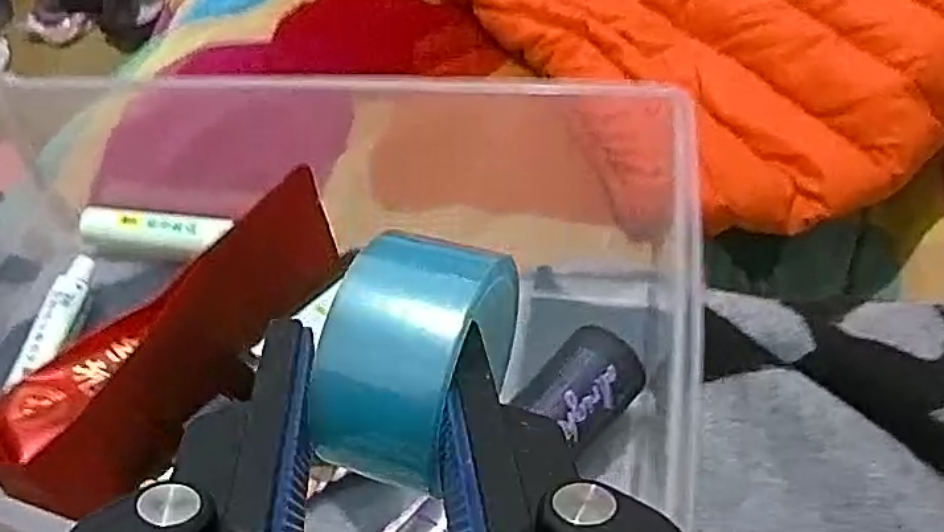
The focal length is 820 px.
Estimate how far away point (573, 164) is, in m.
0.237
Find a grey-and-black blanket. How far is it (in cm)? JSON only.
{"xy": [879, 459], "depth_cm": 17.2}
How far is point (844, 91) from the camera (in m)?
0.359
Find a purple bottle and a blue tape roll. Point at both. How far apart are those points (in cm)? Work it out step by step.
Purple bottle: pixel (578, 375), depth ≈ 20.1 cm
Blue tape roll: pixel (411, 361), depth ≈ 10.5 cm
Difference across the image ≈ 5.9 cm
Depth difference = 20.1 - 10.5 = 9.6 cm
Straight-line distance = √(difference across the image² + depth difference²) = √(5.9² + 9.6²) = 11.3 cm
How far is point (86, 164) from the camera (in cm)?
30.5
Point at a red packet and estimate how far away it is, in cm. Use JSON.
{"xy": [165, 340], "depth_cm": 21.0}
